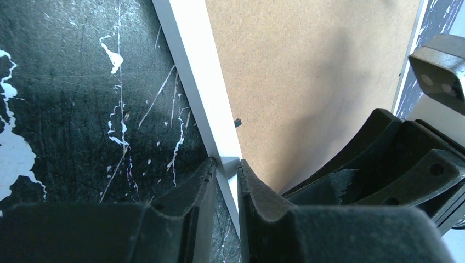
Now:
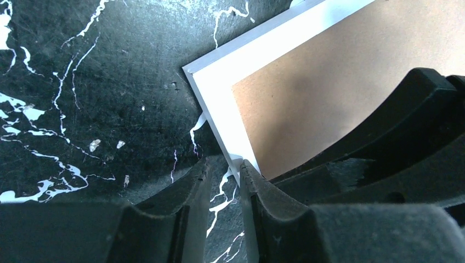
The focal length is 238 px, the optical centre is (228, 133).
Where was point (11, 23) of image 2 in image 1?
out of view
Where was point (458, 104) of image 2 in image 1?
moved
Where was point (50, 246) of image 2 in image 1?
on the gripper
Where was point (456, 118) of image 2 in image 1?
moved
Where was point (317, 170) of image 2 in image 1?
moved
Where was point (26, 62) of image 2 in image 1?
out of view
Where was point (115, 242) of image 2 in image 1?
on the gripper
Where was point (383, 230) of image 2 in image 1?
on the gripper
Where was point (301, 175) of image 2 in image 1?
moved
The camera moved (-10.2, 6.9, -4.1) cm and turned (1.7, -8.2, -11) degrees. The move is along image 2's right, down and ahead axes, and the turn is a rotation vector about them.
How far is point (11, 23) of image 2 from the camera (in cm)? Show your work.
Match in image 1: out of view, so can't triangulate
Depth by eye ~ 8.2 cm
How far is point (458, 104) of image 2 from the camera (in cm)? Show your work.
Match in image 1: it moved, so can't triangulate
Depth by eye ~ 10.4 cm
